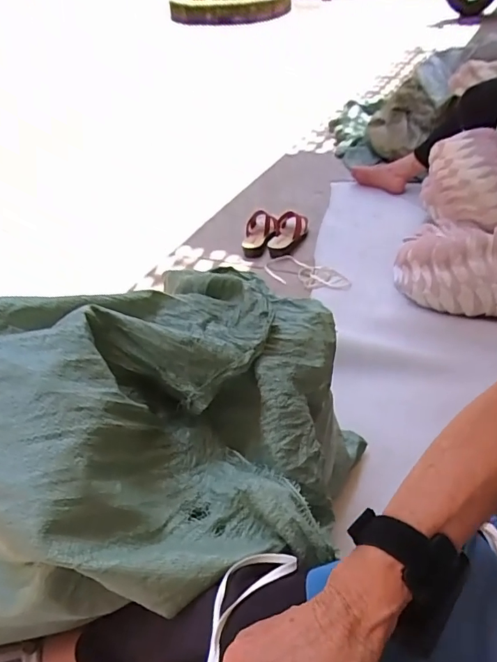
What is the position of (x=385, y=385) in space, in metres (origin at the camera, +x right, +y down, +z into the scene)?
(0.305, 0.127, 1.012)

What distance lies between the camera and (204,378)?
58.2 cm

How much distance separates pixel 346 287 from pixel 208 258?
489 millimetres

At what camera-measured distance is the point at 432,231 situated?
1308mm

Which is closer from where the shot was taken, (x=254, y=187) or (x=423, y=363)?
(x=423, y=363)

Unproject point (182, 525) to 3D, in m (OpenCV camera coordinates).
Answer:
(-0.070, 0.211, 0.481)

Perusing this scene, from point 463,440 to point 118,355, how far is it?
42.3 cm

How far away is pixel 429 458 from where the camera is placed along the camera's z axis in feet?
0.87

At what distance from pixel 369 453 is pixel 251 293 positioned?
41.4 cm

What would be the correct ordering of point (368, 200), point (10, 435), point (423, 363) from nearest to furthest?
1. point (10, 435)
2. point (423, 363)
3. point (368, 200)

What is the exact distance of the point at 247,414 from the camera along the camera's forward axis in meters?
0.63

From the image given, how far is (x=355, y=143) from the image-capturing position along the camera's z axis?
95.15 inches

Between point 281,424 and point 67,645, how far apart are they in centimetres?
39.7

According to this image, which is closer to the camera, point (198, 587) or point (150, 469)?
point (198, 587)

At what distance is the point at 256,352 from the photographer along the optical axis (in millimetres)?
609

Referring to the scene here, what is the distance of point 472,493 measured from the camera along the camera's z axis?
0.784 feet

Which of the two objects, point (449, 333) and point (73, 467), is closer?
point (73, 467)

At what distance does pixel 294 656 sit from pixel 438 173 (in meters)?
1.45

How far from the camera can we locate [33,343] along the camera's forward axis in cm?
47.6

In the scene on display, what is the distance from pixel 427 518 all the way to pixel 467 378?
879 mm

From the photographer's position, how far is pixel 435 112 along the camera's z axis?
6.447 feet

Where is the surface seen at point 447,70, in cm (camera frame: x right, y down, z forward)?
(85.8, -105.7, 219.4)

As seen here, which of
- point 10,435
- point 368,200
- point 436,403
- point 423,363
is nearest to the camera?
point 10,435
